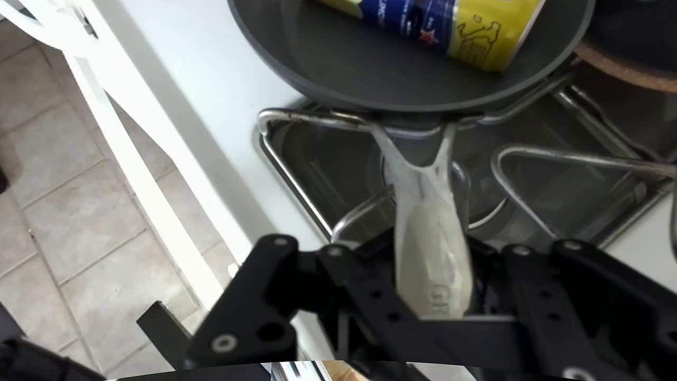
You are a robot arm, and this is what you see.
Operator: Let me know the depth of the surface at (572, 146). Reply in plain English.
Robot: The photo places the surface at (572, 146) at a depth of 11.6 inches.
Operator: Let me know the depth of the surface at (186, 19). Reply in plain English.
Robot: The photo places the surface at (186, 19) at a depth of 13.2 inches.
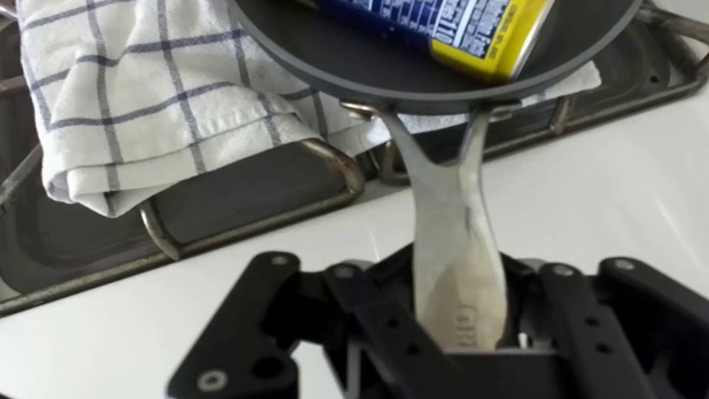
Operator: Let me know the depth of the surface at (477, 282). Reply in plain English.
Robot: The photo places the surface at (477, 282) at a depth of 5.1 inches.
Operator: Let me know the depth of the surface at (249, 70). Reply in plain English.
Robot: The photo places the surface at (249, 70) at a depth of 10.1 inches.
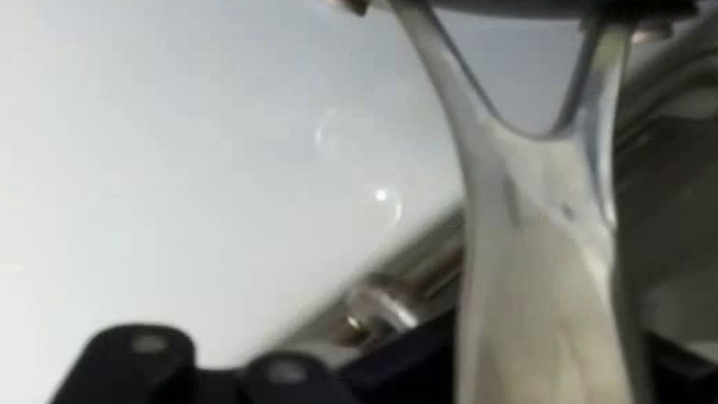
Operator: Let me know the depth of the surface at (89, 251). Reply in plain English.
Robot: The photo places the surface at (89, 251) at a depth of 8.3 inches.
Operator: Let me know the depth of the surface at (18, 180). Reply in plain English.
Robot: The photo places the surface at (18, 180) at a depth of 8.5 inches.
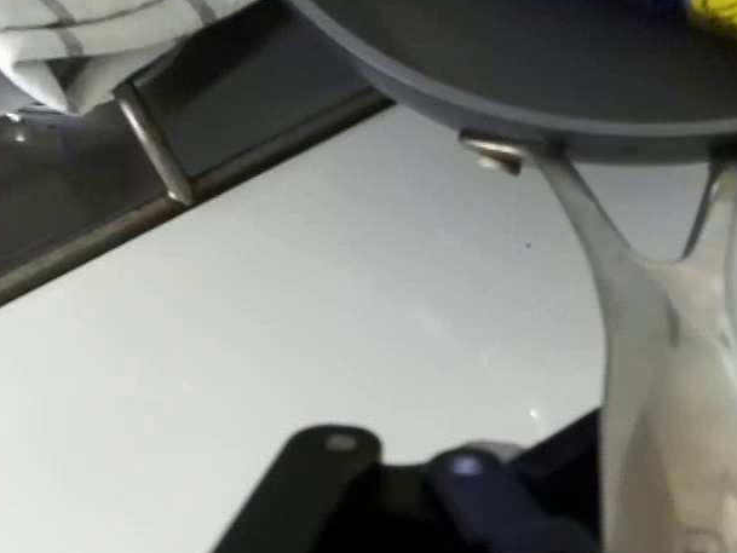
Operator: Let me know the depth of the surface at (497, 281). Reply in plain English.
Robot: The photo places the surface at (497, 281) at a depth of 10.0 inches.
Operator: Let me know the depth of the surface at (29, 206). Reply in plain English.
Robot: The photo places the surface at (29, 206) at a depth of 11.5 inches.
